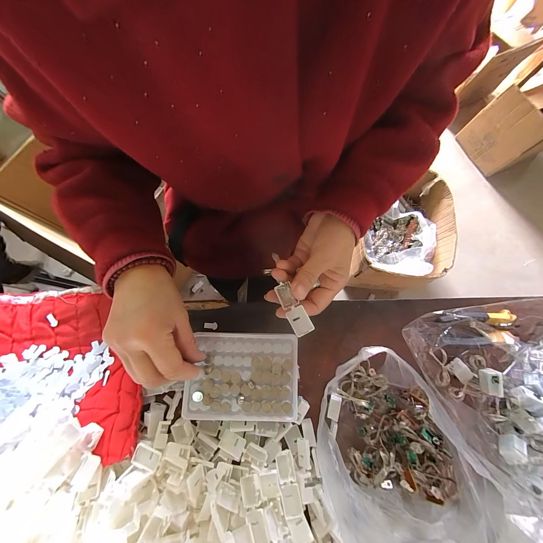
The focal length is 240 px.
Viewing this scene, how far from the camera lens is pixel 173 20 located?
6.21 inches

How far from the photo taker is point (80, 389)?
0.285 meters

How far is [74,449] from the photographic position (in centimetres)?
24.6

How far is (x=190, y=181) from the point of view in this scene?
0.883ft

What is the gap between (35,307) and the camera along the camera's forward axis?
30.7 cm

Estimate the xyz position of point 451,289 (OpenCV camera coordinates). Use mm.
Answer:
(851, 84, 1118)

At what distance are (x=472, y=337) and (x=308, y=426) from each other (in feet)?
0.760

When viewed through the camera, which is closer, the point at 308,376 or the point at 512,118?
the point at 308,376

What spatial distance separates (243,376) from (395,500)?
0.213 m

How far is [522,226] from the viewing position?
1.222 metres

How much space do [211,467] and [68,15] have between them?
395 millimetres

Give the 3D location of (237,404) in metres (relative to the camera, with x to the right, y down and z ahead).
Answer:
(-0.039, 0.152, 0.270)

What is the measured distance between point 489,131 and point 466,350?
1.369 meters

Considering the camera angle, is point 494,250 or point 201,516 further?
point 494,250

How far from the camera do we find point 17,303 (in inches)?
12.22

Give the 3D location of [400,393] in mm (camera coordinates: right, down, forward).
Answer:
(161, 152, 295)

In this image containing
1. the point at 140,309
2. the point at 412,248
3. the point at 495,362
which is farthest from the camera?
the point at 412,248

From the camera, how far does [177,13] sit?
0.508ft

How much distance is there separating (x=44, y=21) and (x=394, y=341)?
0.417 metres

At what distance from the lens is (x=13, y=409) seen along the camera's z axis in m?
0.268

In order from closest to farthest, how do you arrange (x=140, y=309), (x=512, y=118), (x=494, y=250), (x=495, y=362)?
(x=140, y=309) → (x=495, y=362) → (x=512, y=118) → (x=494, y=250)

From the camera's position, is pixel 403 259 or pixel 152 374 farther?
pixel 403 259

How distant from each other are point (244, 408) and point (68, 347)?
23.6 centimetres
